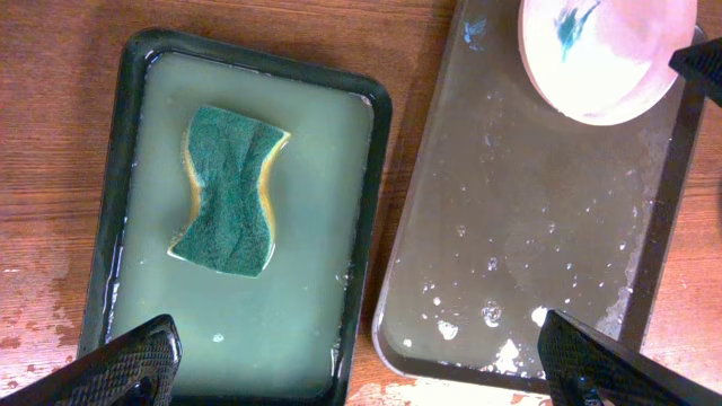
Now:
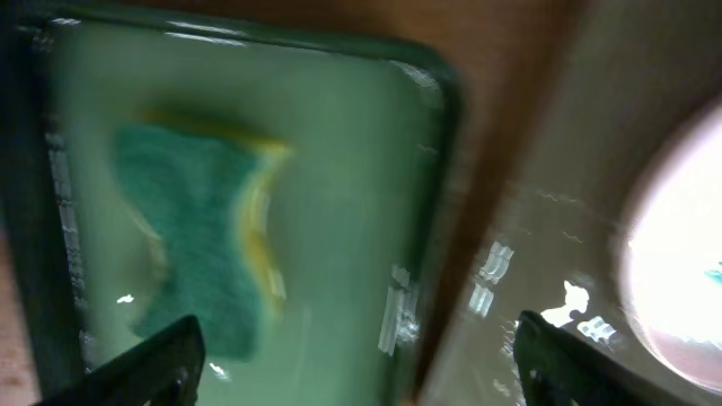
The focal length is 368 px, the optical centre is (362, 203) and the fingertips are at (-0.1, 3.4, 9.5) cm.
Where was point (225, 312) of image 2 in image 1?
[242, 239]
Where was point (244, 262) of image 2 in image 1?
[260, 202]
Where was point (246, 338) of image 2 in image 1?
[257, 259]
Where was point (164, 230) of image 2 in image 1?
[213, 174]
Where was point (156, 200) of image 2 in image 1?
[213, 152]
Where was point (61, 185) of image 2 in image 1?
[137, 150]
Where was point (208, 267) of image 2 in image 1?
[236, 204]
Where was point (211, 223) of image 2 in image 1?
[246, 171]
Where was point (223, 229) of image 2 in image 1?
[254, 176]
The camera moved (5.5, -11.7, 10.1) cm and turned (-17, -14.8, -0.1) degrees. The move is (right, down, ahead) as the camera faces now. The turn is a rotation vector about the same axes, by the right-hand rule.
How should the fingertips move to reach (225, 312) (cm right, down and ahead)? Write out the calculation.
In image 1: (242, 239)
Lens distortion: small
Without the rotation = (242, 239) rotated by (17, 14.8, 0.1) degrees = (341, 129)
Parallax in y = 129 - 312 = -183 px
Pixels from centre = 129 - 203 = -74 px
Depth = (focal length * move down - pixels from centre * move ahead) / parallax = (368 * (-11.7) - (-74) * 10.1) / (-183) = (-4305.6 - (-747.4)) / (-183) = -3558.2 / (-183) = 19.4 cm
Right of the camera = (x - centre x) * depth / focal length = (225 - 362) * 19.4 / 368 = -7.2 cm
Down from the camera = (y - centre y) * depth / focal length = (312 - 203) * 19.4 / 368 = 5.7 cm
From the fingertips = (right, down, depth) - fingertips = (-7.2, 5.7, 19.4) - (-0.1, 3.4, 9.5) = (-7.1, 2.3, 9.9) cm
Between the fingers? no
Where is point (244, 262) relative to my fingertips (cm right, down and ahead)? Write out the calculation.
In image 1: (260, 202)
Lens distortion: small
Without the rotation = (260, 202) rotated by (17, 14.8, 0.1) degrees = (356, 91)
Parallax in y = 91 - 262 = -171 px
Pixels from centre = 91 - 203 = -112 px
Depth = (focal length * move down - pixels from centre * move ahead) / parallax = (368 * (-11.7) - (-112) * 10.1) / (-171) = (-4305.6 - (-1131.2)) / (-171) = -3174.4 / (-171) = 18.6 cm
Right of the camera = (x - centre x) * depth / focal length = (244 - 362) * 18.6 / 368 = -6.0 cm
Down from the camera = (y - centre y) * depth / focal length = (262 - 203) * 18.6 / 368 = 3.0 cm
From the fingertips = (right, down, depth) - fingertips = (-6.0, 3.0, 18.6) - (-0.1, 3.4, 9.5) = (-5.9, -0.4, 9.1) cm
Between the fingers? no
